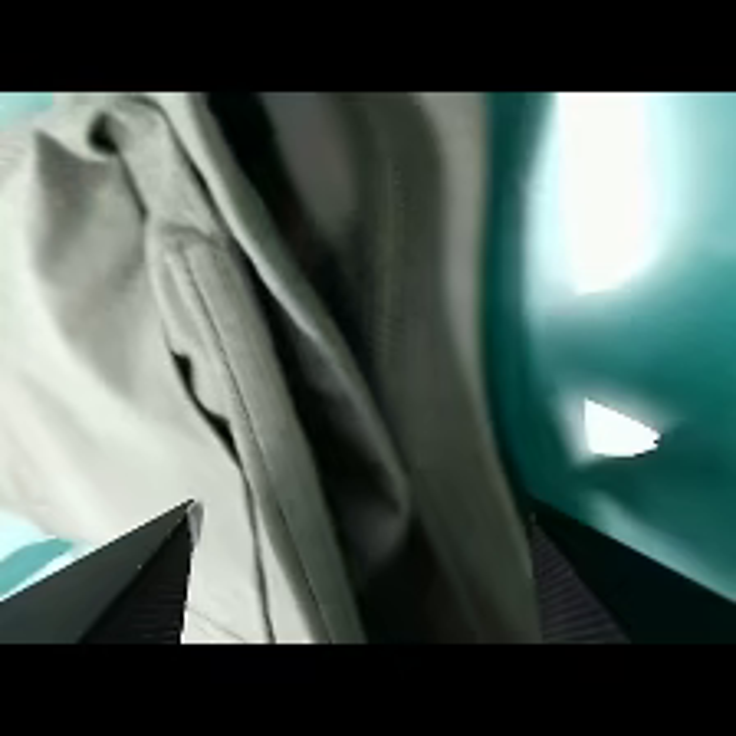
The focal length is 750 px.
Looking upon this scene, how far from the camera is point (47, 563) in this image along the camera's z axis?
11.85 inches

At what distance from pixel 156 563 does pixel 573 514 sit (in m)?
0.077

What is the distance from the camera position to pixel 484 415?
0.143 meters

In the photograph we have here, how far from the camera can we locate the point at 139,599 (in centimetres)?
13.3

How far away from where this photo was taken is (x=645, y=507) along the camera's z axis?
0.130 metres

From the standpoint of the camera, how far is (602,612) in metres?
0.133

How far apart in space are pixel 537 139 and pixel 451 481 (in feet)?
0.217

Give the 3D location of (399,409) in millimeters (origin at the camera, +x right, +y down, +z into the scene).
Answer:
(16, 0, 150)

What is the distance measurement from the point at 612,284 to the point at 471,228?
0.084 feet

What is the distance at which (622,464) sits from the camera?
0.129m

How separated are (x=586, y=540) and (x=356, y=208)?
75 millimetres

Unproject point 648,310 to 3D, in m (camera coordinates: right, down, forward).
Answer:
(0.051, -0.015, 0.117)

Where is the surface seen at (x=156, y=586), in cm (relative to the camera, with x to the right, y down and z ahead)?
(-3.0, 3.3, 14.0)

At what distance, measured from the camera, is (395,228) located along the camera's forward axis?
0.451 ft

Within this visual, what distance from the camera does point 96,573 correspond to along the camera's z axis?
12.6 centimetres

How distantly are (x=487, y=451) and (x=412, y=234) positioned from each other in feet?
0.142

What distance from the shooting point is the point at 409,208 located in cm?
13.5

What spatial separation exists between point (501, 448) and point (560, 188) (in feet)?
0.163
